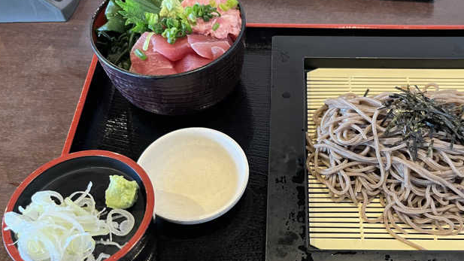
depth to pixel (317, 181) (m) ... 0.418
estimated depth of the noodle pile (m) ... 0.399
the white ceramic dipping bowl located at (195, 174) depth value (m) ... 0.418
the black bowl with red rim located at (78, 180) depth (from camera) (m) ... 0.376
camera range to the bamboo draining mat (m) ... 0.393
Distance (the noodle pile located at (426, 174), the black bowl with red rim located at (78, 180)) (m) ... 0.244
